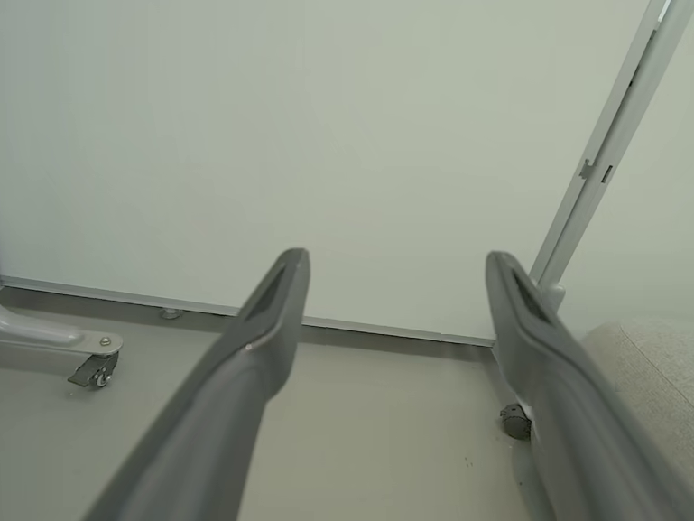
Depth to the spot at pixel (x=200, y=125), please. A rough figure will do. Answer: 0.67 m
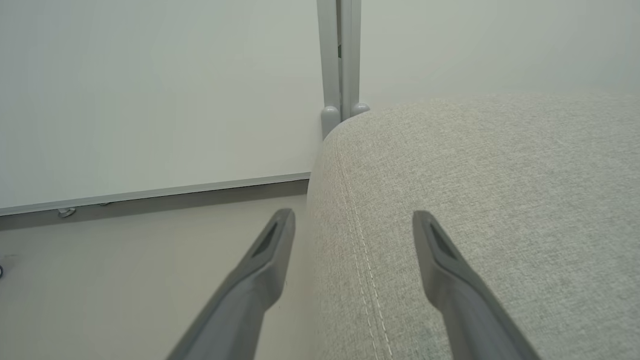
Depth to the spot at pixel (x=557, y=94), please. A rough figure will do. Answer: 0.31 m
